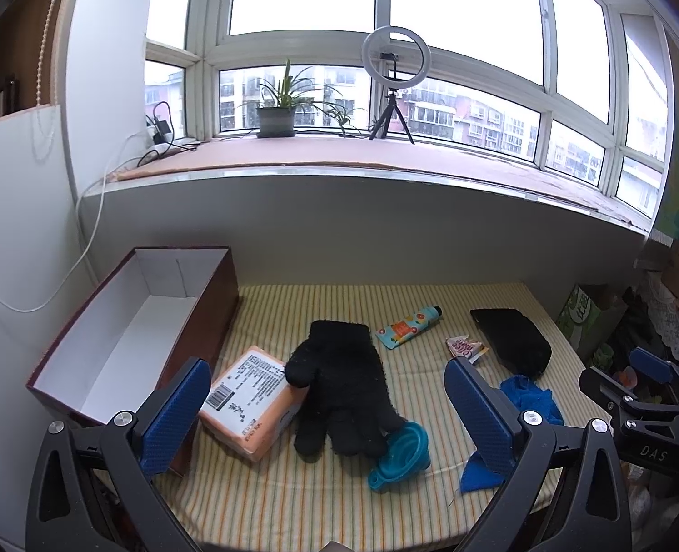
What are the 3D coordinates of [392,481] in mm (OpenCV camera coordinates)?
(49, 179, 193)

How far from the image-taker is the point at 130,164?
0.475 m

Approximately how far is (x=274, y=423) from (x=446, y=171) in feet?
1.536

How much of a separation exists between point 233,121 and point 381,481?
1.198 metres

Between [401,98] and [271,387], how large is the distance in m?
1.095

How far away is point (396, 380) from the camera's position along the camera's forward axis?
1.044 ft

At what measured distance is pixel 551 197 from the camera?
18.07 inches

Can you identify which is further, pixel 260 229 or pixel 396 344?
pixel 260 229

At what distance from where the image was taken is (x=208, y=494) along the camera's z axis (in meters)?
0.182

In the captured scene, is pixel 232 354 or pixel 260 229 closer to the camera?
pixel 232 354

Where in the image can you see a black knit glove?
(342, 384)

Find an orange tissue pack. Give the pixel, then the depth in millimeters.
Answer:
[252, 403], 236 millimeters

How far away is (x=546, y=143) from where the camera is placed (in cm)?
100.9

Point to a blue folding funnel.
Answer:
(401, 453)

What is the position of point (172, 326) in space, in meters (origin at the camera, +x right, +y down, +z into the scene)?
(-0.254, 0.078, 0.369)

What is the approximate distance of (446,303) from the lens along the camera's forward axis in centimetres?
44.8

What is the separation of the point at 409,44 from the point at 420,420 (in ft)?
3.715

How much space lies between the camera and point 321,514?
0.595 feet

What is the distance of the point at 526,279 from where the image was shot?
0.504 meters

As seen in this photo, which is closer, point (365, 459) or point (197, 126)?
point (365, 459)
